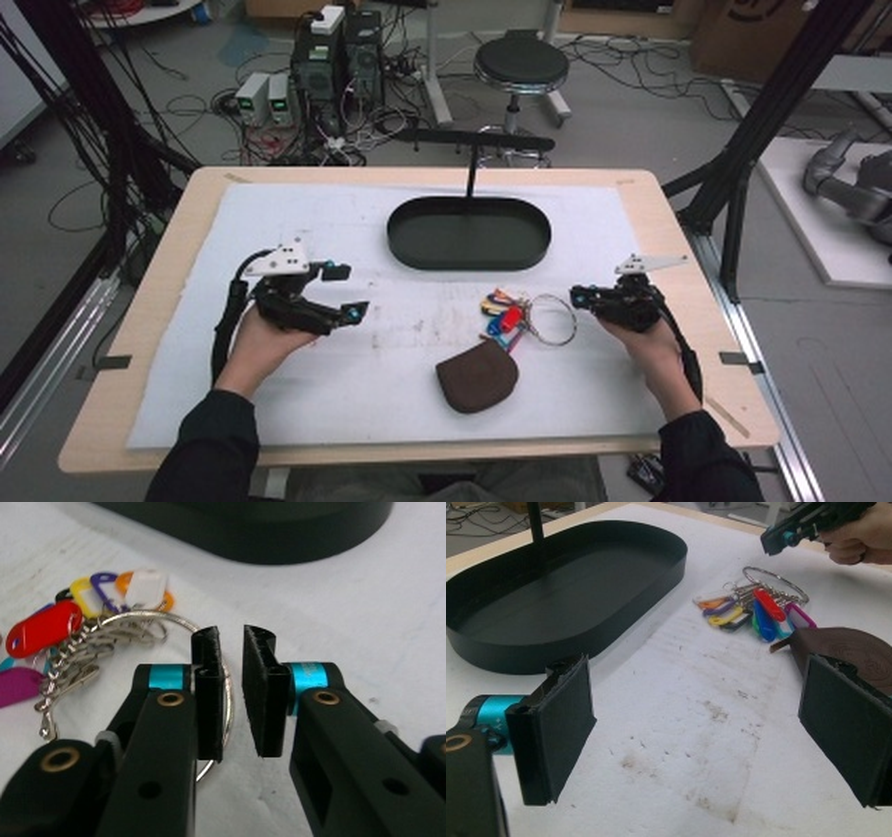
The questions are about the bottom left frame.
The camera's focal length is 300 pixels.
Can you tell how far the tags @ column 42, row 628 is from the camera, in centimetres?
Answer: 15.2 cm
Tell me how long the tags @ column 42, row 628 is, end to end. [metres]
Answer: 0.044 m
